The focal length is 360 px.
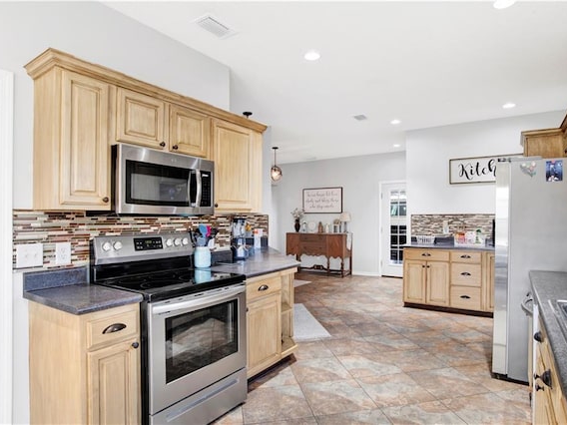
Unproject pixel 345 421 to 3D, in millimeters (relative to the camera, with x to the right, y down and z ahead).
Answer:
(395, 1325, 2288)

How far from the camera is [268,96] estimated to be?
13.5ft

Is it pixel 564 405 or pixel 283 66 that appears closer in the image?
pixel 564 405

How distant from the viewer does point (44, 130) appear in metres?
1.94

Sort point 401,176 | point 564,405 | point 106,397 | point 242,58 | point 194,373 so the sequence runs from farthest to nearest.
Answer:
1. point 401,176
2. point 242,58
3. point 194,373
4. point 106,397
5. point 564,405

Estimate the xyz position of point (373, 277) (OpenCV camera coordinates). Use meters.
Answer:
(1.86, 1.35, 7.44)

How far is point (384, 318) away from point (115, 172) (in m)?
3.65

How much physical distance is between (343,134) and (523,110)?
246 centimetres

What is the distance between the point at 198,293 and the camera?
2.12 meters

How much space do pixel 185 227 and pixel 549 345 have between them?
2.40 m

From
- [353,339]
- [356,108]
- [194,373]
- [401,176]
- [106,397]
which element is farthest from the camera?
[401,176]

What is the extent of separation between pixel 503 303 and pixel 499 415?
847 millimetres

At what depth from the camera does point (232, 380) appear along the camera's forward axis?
2.38 meters

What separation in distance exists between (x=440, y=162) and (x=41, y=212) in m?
5.06

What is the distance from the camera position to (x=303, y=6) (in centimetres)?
237

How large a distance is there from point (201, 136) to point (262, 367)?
1.81 meters

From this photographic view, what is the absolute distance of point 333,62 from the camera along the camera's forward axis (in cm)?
322

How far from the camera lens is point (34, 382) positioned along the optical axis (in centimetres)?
193

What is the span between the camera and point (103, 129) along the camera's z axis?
2.06 metres

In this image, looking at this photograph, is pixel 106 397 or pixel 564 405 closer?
pixel 564 405

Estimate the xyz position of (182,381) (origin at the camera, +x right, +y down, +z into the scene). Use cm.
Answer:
(-57, 96, 204)

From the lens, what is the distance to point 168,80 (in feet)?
9.17
